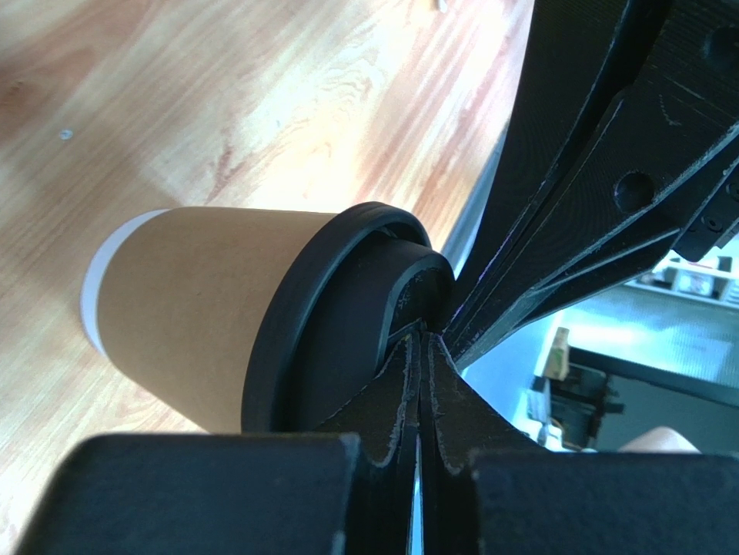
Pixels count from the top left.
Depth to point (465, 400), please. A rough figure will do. It's 9 cm away.
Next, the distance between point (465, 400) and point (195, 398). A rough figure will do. Estimated: 8 cm.
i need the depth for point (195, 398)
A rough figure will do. I'd say 14 cm.
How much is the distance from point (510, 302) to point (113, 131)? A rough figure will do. Around 14 cm, point to point.
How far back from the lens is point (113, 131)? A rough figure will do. Somewhere near 17 cm.
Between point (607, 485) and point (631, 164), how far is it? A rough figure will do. 9 cm or so.
